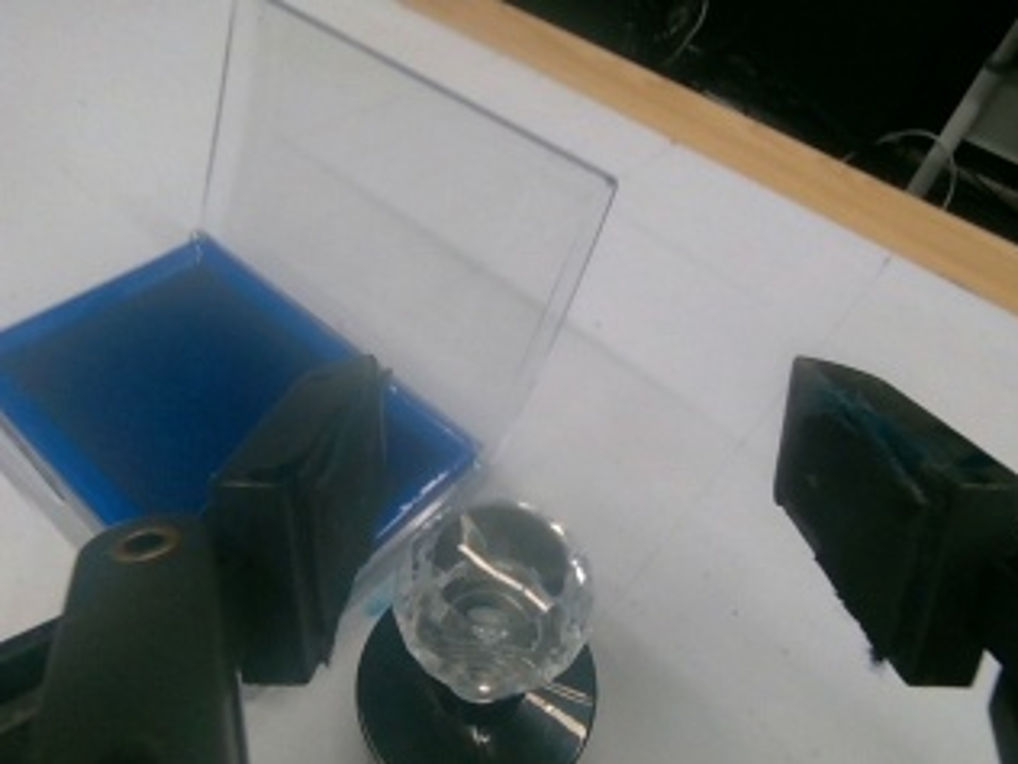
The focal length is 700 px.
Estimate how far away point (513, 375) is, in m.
0.196
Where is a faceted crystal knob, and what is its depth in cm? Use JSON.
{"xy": [491, 585], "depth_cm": 11.7}
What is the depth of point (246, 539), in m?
0.069
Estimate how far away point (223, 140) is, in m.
0.230
